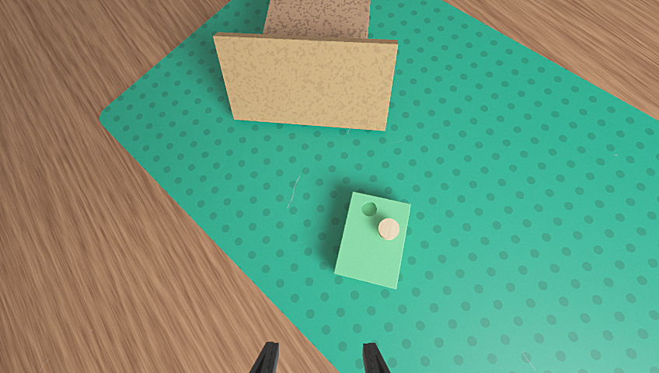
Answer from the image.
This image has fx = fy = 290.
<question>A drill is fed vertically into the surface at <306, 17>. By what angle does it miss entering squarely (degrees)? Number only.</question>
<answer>0</answer>
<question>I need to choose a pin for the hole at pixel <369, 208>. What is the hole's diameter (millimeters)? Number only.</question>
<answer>12</answer>
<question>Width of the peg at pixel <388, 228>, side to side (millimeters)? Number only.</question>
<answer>16</answer>
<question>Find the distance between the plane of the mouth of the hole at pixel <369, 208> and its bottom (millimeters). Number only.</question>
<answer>4</answer>
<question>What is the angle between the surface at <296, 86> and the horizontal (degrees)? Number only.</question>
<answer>59</answer>
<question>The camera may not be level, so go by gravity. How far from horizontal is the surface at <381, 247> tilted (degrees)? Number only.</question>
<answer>0</answer>
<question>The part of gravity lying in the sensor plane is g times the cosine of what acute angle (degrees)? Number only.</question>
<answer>73</answer>
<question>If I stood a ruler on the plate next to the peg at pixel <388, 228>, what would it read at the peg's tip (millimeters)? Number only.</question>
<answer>7</answer>
